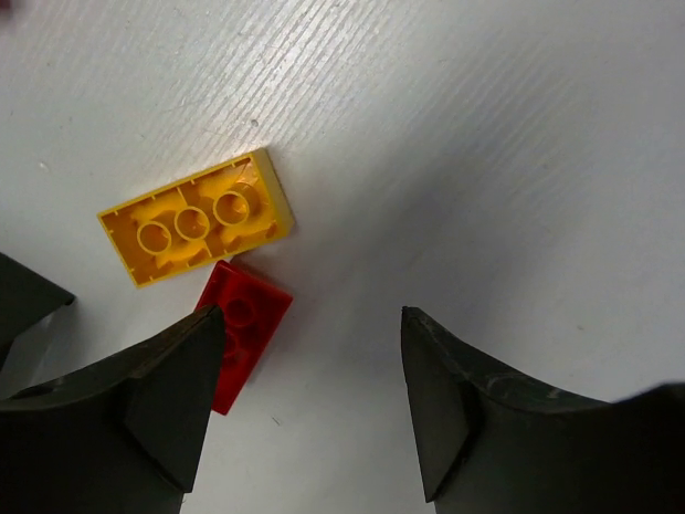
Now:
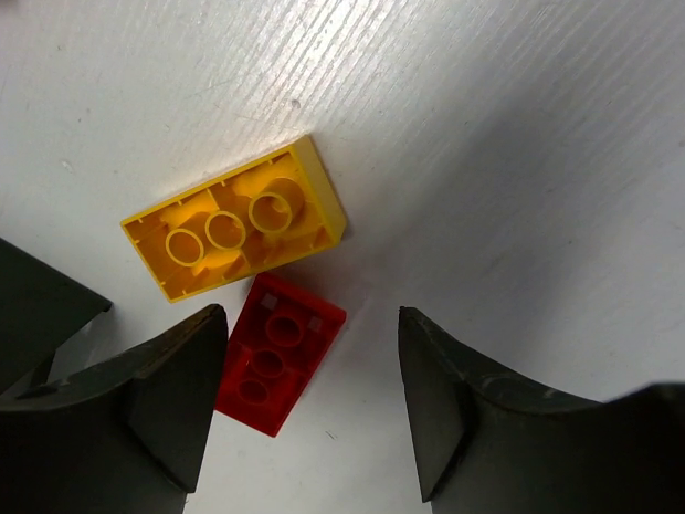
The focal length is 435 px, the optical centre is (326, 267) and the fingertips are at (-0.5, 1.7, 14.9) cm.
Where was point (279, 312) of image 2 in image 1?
[235, 295]
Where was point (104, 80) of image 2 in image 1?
[88, 94]
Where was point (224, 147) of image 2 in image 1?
[192, 156]
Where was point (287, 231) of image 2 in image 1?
[245, 225]
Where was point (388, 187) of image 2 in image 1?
[328, 194]
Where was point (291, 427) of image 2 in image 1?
[237, 409]
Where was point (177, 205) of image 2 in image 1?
[150, 200]
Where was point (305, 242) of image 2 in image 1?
[259, 235]
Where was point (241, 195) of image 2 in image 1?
[204, 196]
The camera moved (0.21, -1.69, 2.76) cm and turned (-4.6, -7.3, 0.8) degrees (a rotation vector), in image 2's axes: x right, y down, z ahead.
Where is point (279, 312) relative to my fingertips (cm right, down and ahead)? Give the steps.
Match in image 1: (235, 295)
Lens distortion: small
Corrected for the turn = (235, 295) rotated by (4.6, 7.3, -0.8) degrees = (292, 261)
Shift in y = 261 − 312 = -51 px
Pixels from centre = 261 − 267 = -6 px
Depth = (focal length × move down − pixels from centre × move ahead) ÷ shift = (435 × (-1.69) − (-6) × 2.76) ÷ (-51) = (-735.15 − (-16.56)) ÷ (-51) = -718.59 ÷ (-51) = 14.1 cm
Right of the camera = (x − centre x) × depth ÷ focal length = (279 − 326) × 14.1 ÷ 435 = -1.5 cm
Down from the camera = (y − centre y) × depth ÷ focal length = (312 − 267) × 14.1 ÷ 435 = 1.5 cm
From the fingertips = (right, down, depth) − fingertips = (-1.5, 1.5, 14.1) − (-0.5, 1.7, 14.9) = (-1.0, -0.2, -0.8) cm
Would closing now pinch that exact spot? yes
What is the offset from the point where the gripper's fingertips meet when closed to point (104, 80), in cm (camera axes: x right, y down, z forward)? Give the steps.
Match in image 1: (88, 94)
Lens distortion: small
Corrected for the turn = (88, 94) rotated by (4.6, 7.3, -0.8) degrees = (146, 67)
Shift in x = 146 − 104 = 42 px
Pixels from centre = 146 − 326 = -180 px
Depth = (focal length × move right − pixels from centre × move ahead) ÷ shift = (435 × 0.21 − (-180) × 2.76) ÷ 42 = (91.35 − (-496.8)) ÷ 42 = 588.15 ÷ 42 = 14.0 cm
Right of the camera = (x − centre x) × depth ÷ focal length = (104 − 326) × 14.0 ÷ 435 = -7.1 cm
Down from the camera = (y − centre y) × depth ÷ focal length = (80 − 267) × 14.0 ÷ 435 = -6.0 cm
From the fingertips = (right, down, depth) − fingertips = (-7.1, -6.0, 14.0) − (-0.5, 1.7, 14.9) = (-6.6, -7.7, -0.9) cm
Would closing now pinch that exact spot? no
